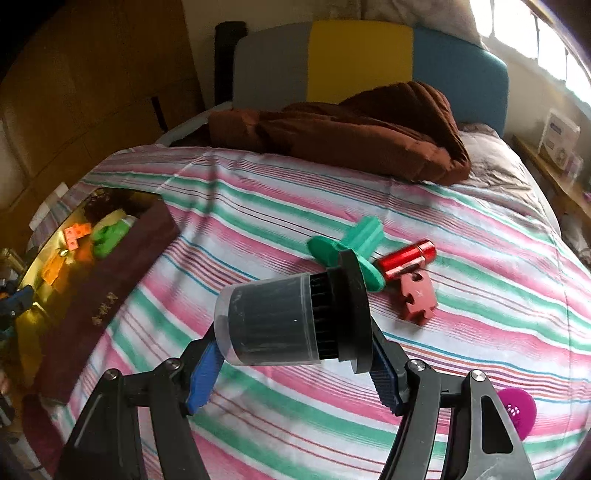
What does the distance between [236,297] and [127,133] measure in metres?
1.293

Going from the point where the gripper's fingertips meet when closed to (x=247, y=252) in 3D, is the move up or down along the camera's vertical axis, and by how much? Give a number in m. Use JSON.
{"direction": "up", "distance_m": 0.042}

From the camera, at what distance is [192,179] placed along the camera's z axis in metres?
0.334

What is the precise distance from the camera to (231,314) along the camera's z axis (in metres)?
0.094

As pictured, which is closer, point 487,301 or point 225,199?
point 487,301

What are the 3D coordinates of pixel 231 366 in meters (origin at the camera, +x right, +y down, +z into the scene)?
(-0.048, 0.083, 0.156)

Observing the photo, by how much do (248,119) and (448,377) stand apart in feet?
1.541

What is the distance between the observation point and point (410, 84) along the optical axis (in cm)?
32.4

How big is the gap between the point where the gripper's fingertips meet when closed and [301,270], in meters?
0.085

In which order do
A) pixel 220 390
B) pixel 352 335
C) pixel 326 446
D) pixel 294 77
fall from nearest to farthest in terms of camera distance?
1. pixel 352 335
2. pixel 326 446
3. pixel 220 390
4. pixel 294 77

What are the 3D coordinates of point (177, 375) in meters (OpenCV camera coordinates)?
(-0.043, 0.043, 0.067)

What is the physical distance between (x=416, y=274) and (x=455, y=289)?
53 mm

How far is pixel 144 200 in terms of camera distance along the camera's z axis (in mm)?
242

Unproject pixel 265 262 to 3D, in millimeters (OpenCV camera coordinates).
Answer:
(-28, 4, 218)

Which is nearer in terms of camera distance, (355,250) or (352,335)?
(352,335)

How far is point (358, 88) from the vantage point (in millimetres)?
604

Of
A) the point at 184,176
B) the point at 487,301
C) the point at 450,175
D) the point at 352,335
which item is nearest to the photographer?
the point at 352,335

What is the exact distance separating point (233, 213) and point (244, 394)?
197 mm

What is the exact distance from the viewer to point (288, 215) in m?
0.258

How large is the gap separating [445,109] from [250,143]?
1.190 feet

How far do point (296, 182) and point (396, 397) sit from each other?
0.930 feet

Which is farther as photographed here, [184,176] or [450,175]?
[184,176]

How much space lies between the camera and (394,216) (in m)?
0.248

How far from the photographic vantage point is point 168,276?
20.9 cm

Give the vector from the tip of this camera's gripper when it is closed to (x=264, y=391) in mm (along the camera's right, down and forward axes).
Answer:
(-23, 60, 15)

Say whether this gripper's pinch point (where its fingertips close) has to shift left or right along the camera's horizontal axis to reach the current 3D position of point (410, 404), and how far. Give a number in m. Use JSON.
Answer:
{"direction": "right", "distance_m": 0.037}

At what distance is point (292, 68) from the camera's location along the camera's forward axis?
0.641 m
